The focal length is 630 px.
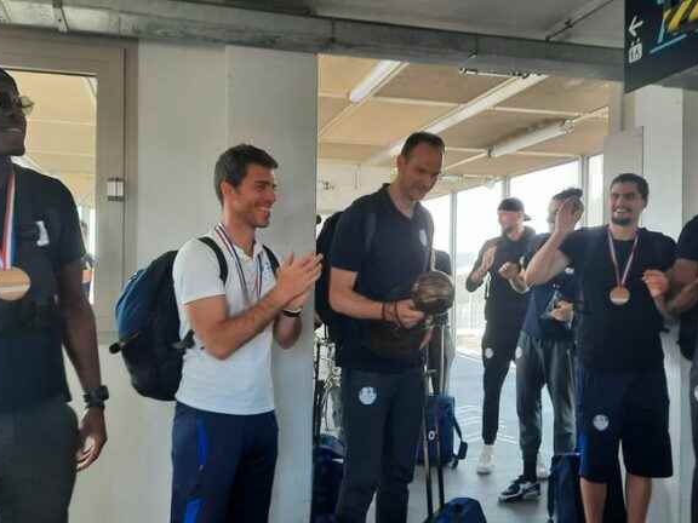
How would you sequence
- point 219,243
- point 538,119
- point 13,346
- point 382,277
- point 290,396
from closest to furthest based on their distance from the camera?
point 13,346
point 219,243
point 382,277
point 290,396
point 538,119

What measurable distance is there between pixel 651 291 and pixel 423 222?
1.09m

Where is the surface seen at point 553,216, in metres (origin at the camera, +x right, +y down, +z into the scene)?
(1.38, -0.31, 4.20)

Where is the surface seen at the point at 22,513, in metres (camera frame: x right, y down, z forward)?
(-0.80, 0.62, 1.57)

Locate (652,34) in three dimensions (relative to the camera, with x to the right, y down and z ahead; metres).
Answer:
(1.15, -0.86, 2.33)

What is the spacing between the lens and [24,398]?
61.5 inches

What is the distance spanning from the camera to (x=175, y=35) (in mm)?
2767

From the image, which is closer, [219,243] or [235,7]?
[219,243]

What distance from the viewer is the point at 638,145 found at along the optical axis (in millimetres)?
3636

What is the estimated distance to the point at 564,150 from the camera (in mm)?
7843

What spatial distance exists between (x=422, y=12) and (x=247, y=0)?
2.62 feet

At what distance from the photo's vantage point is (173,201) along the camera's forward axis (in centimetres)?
299

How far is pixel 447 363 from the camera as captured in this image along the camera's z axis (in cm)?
569

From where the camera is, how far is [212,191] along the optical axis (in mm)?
3027

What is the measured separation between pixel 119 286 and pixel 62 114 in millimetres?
1065

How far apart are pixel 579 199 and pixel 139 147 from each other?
2.15 metres

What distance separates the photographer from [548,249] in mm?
2970

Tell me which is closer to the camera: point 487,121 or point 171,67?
point 171,67

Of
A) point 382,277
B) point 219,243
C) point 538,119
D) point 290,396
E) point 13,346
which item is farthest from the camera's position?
point 538,119

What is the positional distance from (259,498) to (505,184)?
358 inches

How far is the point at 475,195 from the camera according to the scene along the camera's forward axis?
11.6 m

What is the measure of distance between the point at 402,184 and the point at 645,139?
6.33ft

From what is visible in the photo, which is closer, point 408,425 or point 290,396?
point 408,425
